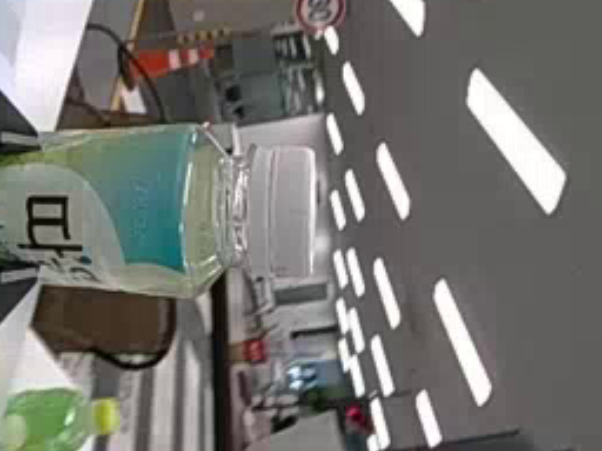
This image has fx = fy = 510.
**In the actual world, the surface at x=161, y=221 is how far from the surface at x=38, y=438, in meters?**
0.401

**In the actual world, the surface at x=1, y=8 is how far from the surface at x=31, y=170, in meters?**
0.918

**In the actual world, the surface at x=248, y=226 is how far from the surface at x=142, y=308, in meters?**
1.569

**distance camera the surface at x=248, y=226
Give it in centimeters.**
12.3

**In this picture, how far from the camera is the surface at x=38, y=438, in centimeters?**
41.5

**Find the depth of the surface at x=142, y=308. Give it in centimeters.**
158.8

